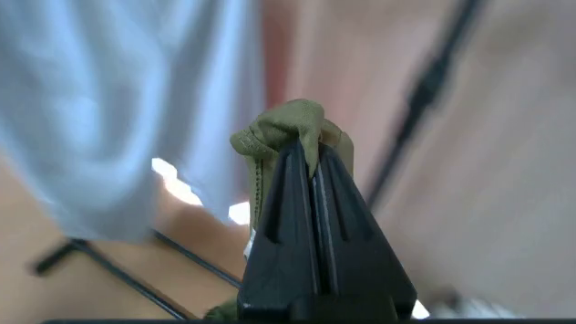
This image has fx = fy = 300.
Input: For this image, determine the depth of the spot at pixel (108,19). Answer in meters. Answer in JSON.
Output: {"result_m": 0.422}
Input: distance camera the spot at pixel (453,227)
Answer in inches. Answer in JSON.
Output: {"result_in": 30.1}
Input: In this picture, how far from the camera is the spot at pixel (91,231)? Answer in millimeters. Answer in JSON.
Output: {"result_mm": 648}
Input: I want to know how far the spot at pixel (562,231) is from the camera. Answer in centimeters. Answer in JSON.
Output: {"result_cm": 64.5}
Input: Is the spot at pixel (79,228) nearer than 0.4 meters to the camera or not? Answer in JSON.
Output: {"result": false}
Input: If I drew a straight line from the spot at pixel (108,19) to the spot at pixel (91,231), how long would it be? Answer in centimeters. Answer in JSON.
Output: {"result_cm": 46.2}
